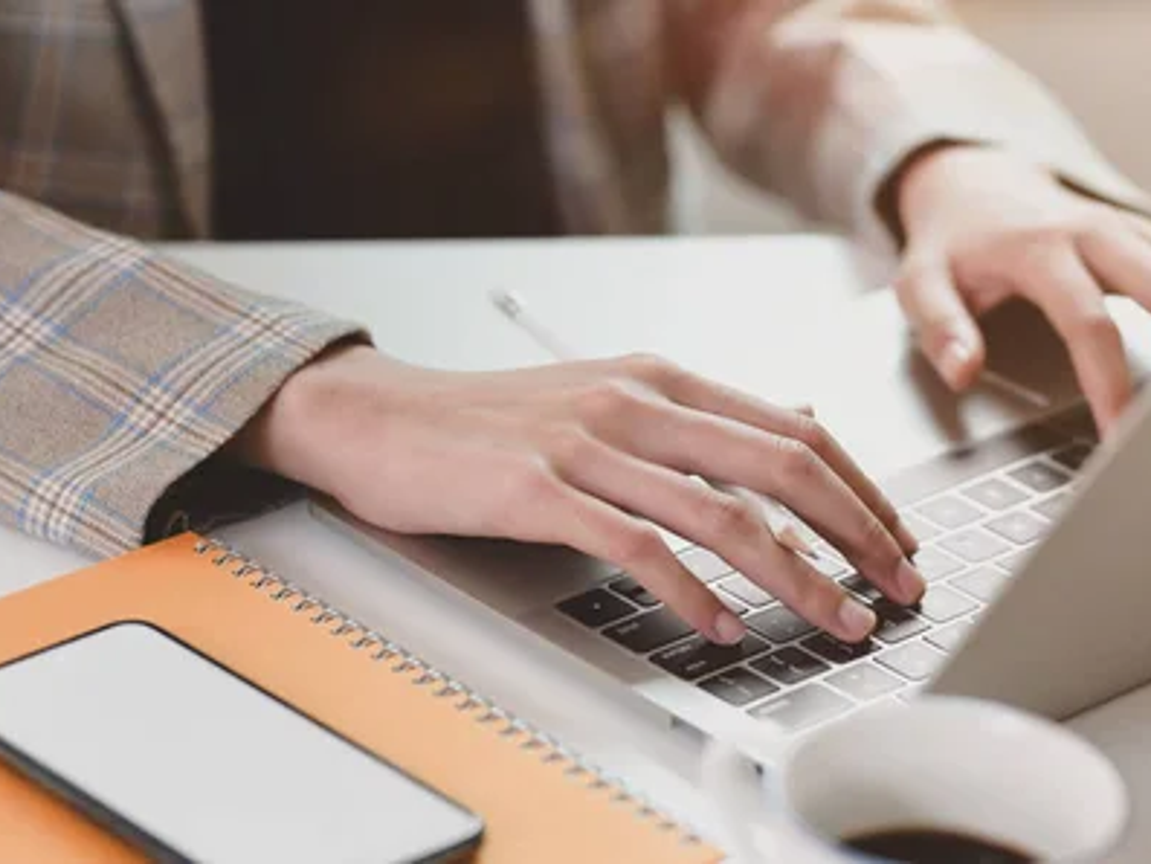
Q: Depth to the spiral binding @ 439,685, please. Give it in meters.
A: 0.816
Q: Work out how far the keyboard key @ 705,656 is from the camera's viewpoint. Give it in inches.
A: 32.5
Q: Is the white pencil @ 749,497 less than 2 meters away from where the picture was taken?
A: yes
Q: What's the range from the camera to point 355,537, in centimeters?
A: 89.3
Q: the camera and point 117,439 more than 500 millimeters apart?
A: yes
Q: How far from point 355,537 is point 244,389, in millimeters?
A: 61
